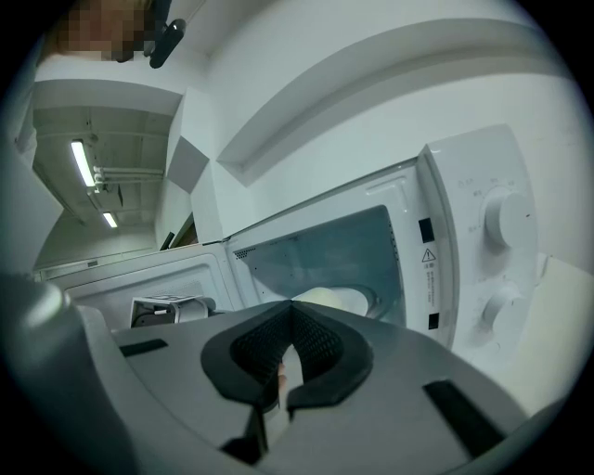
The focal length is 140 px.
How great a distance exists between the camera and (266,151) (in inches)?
25.22

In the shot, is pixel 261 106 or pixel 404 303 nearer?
pixel 404 303

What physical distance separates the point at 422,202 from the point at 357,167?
1.278ft

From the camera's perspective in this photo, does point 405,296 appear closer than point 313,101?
Yes

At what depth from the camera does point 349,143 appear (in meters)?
0.428

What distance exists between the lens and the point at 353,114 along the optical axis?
397 mm

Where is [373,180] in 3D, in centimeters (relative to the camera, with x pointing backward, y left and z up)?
(-12.5, -7.9, 5.1)

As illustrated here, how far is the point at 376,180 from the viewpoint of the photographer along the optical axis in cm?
12.3

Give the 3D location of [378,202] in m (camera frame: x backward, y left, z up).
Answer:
(-0.126, -0.083, 0.029)

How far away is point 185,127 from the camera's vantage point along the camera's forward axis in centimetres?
52.1

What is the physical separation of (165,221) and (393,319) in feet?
9.824

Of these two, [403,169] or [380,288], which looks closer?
[403,169]

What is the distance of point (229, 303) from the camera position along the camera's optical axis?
24.9cm

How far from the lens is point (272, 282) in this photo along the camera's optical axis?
1.229 feet

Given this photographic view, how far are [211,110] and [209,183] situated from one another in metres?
0.531

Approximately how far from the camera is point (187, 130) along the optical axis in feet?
1.746

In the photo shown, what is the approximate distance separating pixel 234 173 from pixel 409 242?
2.659ft
